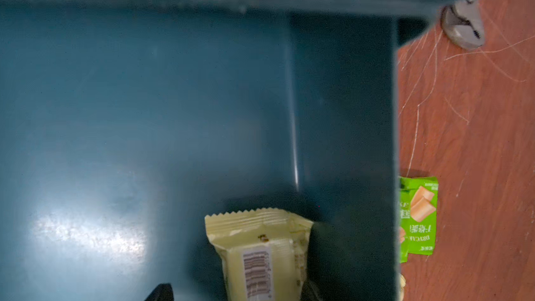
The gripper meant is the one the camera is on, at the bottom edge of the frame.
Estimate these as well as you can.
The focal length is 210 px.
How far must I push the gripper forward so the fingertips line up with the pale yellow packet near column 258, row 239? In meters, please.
0.016 meters
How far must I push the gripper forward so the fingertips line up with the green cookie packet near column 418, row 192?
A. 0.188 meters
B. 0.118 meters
B
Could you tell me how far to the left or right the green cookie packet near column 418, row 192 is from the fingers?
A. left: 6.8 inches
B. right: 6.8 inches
B
